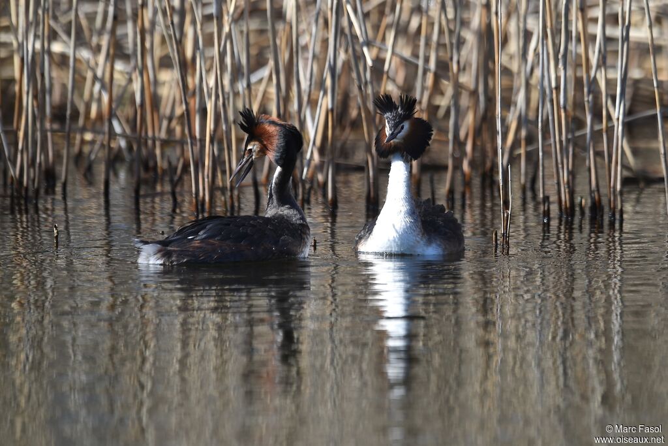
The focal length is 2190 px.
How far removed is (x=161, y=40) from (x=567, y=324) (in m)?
19.1

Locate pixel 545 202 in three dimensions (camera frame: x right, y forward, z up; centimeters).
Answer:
(184, 1906, 18)

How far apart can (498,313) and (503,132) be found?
13941 millimetres

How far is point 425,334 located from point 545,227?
7694 millimetres

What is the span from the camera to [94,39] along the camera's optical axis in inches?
1046

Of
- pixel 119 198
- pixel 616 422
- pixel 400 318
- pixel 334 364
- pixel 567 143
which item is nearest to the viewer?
pixel 616 422

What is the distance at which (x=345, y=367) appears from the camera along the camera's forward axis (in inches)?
381

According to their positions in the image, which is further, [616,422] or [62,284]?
[62,284]

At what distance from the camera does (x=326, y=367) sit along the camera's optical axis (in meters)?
9.68

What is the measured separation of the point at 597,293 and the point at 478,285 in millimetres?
955

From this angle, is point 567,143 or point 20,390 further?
point 567,143

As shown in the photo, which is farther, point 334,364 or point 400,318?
point 400,318

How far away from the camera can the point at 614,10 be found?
29062 millimetres

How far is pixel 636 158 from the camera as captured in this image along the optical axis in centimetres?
2756

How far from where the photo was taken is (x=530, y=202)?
2170 centimetres

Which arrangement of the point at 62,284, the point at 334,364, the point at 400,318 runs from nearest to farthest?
the point at 334,364 < the point at 400,318 < the point at 62,284

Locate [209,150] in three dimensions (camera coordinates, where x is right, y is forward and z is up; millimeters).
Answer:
(-1076, 18906, 624)

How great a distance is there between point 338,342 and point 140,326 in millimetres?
1236

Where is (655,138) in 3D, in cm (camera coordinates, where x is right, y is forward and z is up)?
(460, 3136, 120)

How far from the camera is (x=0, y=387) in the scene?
9.23 metres

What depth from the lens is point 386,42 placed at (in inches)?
1190

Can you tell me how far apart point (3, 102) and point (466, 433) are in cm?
2676

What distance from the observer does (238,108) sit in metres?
25.3
